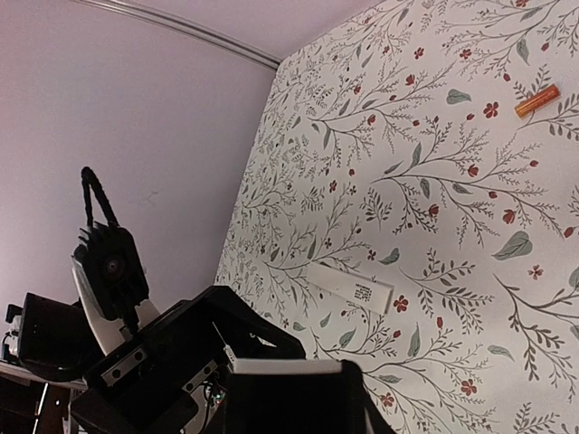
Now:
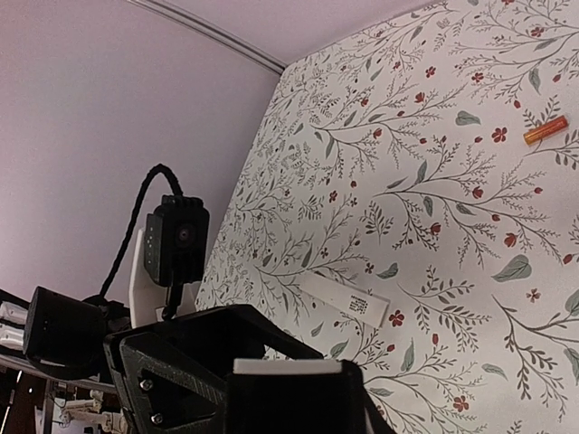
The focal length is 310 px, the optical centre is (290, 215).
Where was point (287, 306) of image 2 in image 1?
[295, 298]
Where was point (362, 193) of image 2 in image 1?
[360, 181]
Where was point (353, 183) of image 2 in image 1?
[351, 172]
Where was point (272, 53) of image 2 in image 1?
[266, 50]
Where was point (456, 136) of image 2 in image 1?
[448, 116]
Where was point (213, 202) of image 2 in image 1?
[220, 203]
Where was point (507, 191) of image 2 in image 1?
[503, 166]
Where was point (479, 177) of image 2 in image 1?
[474, 155]
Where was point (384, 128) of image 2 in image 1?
[378, 114]
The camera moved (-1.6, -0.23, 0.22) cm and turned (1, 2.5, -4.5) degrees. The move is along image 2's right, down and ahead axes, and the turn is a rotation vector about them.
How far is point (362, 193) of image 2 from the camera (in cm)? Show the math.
Match in image 1: (360, 181)
Lens distortion: small
With the camera's turn undone = (360, 181) rotated by (-1, -2.5, 4.5) degrees = (348, 192)
Disparity in x = 348 - 362 = -14 px
Pixels from centre = 348 - 290 = 58 px
Depth = (focal length * move right - pixels from centre * move ahead) / disparity = (310 * (-1.6) - 58 * 0.22) / (-14) = (-496 - 12.76) / (-14) = -508.76 / (-14) = 36.3 cm
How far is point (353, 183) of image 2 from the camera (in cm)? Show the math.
Match in image 1: (351, 172)
Lens distortion: small
With the camera's turn undone = (351, 172) rotated by (-1, -2.5, 4.5) degrees = (340, 182)
Disparity in x = 340 - 353 = -13 px
Pixels from centre = 340 - 290 = 50 px
Depth = (focal length * move right - pixels from centre * move ahead) / disparity = (310 * (-1.6) - 50 * 0.22) / (-13) = (-496 - 11) / (-13) = -507 / (-13) = 39.0 cm
